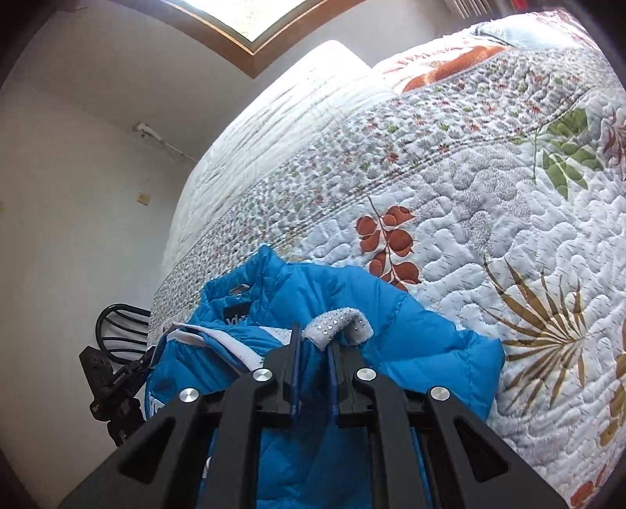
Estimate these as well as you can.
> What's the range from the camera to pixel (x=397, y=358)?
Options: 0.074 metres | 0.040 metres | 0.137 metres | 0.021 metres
0.137 metres
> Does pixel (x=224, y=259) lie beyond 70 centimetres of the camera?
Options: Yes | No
No
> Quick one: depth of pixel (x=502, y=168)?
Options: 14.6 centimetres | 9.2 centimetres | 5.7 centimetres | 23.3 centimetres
14.6 centimetres
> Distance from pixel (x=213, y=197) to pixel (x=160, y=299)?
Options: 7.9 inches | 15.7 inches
15.7 inches
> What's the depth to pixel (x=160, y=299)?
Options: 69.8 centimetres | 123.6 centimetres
69.8 centimetres
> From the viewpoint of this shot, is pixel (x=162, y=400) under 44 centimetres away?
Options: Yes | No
Yes
